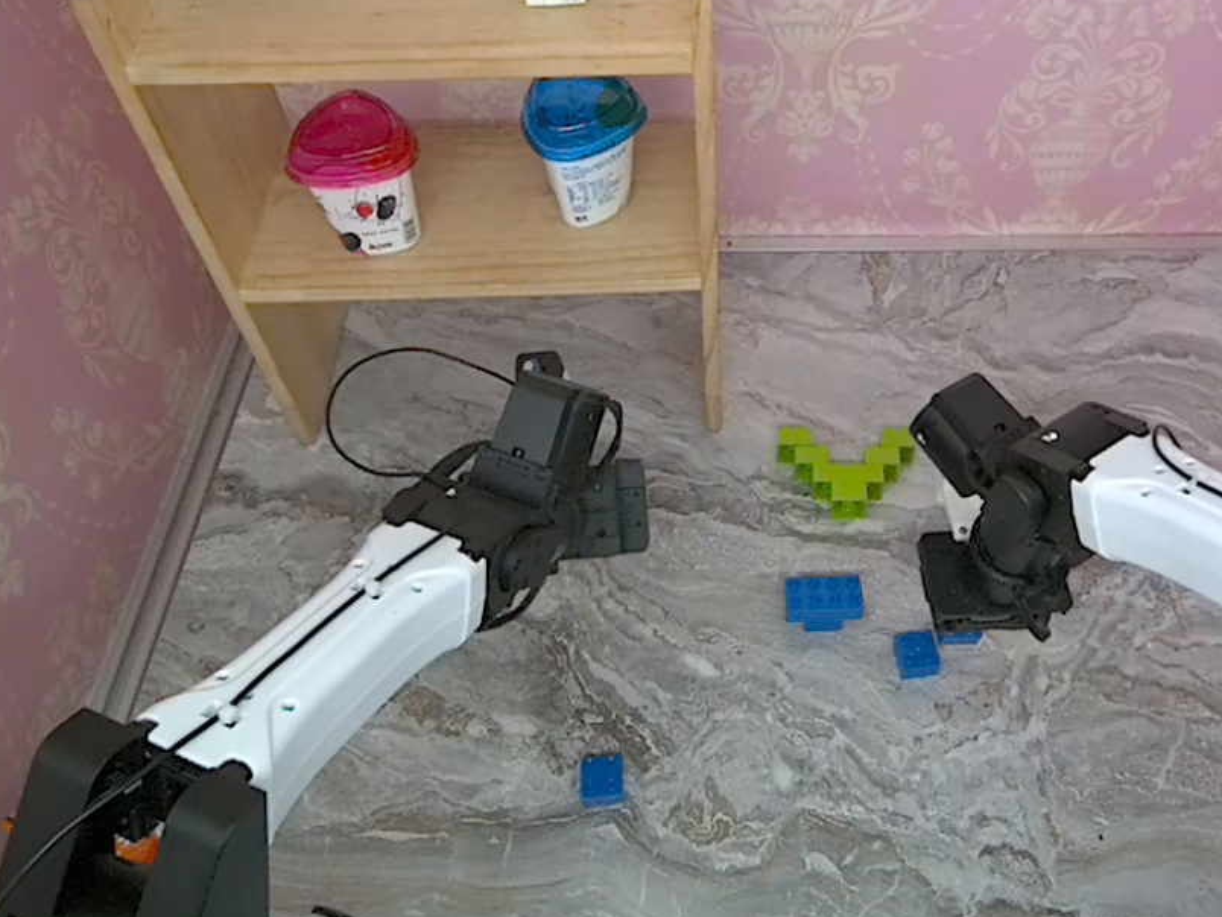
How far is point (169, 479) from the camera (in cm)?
110.4
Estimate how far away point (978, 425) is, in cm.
73.4
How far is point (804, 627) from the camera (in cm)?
94.2
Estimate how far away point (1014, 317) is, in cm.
117.1
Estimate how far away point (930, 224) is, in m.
1.25
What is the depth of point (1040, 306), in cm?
118.2
